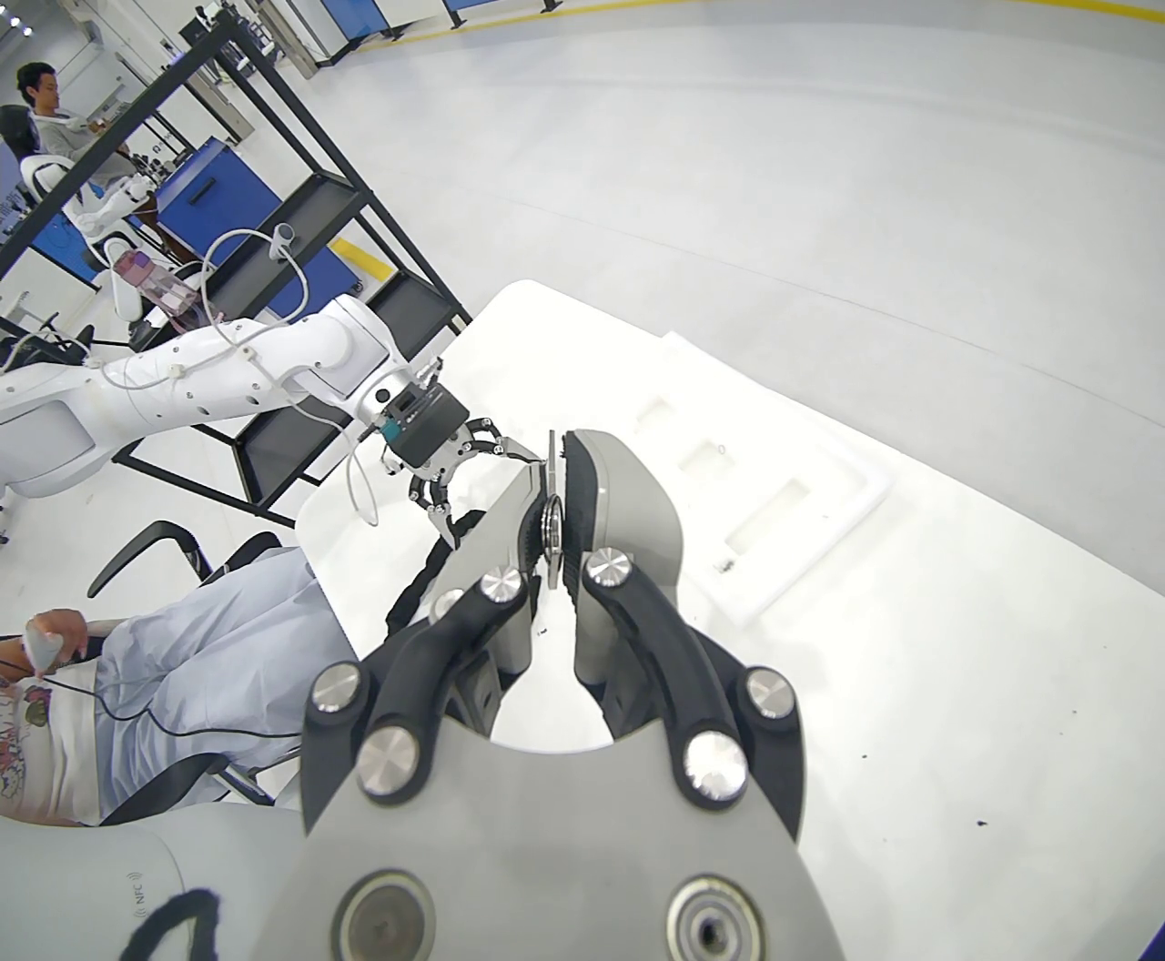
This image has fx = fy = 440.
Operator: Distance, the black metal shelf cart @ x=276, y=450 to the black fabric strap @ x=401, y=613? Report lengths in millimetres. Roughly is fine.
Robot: 934 mm
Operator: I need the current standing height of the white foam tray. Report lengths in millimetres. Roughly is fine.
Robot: 36 mm
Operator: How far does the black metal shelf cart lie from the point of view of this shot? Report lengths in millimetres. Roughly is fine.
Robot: 1212 mm
